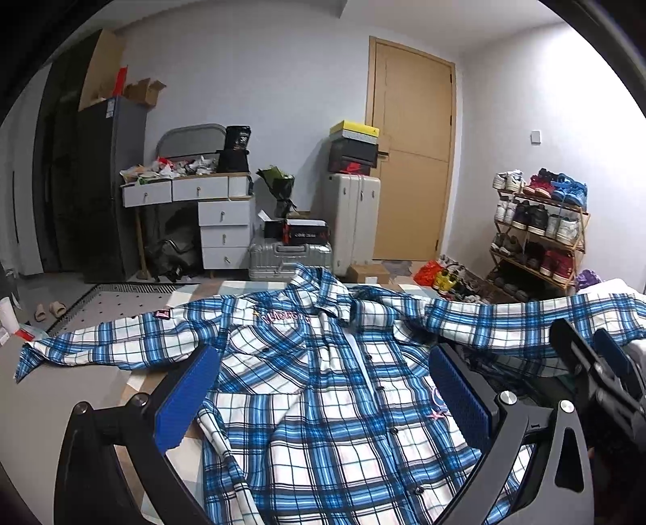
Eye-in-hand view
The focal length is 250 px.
1. Can you tell me whether the surface at (326, 215) or the surface at (405, 204) is closer to the camera?
The surface at (326, 215).
2. What's the distance from my viewpoint to the surface at (282, 202)? Use meters.
1.77 m.
3. Please tell me the depth of the surface at (424, 162) as seen from the camera. Use meters.
1.95 m.
4. Estimate the camera's range to the surface at (148, 332). Use meters.
0.34 m.
